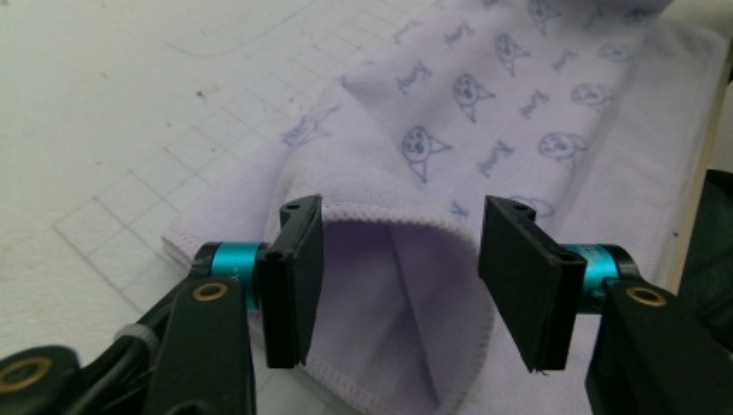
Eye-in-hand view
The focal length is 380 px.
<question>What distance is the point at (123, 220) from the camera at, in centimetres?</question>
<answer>Approx. 17.2 cm.</answer>
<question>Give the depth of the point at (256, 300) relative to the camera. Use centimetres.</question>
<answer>Approx. 7.6 cm.</answer>
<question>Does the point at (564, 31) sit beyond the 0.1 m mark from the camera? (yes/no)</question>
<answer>Yes.</answer>
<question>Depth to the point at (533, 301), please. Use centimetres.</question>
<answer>Approx. 7.5 cm.</answer>
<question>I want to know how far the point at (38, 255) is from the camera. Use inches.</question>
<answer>Approx. 6.3 in.</answer>
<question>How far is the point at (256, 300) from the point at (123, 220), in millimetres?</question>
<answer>Approx. 132 mm.</answer>
